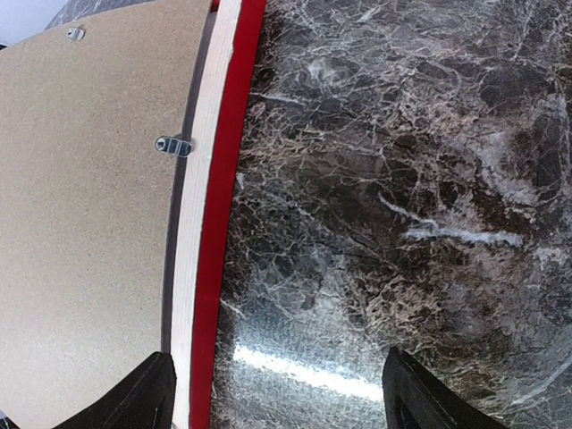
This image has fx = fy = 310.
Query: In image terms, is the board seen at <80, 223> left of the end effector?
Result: Yes.
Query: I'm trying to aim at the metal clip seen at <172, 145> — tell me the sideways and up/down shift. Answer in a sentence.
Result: Shift it 5.4 cm to the left and 5.7 cm up.
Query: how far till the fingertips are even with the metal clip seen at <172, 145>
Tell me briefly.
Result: Approximately 8.3 cm.
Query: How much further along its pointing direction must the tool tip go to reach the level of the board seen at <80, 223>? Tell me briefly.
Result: Close to 9.3 cm.
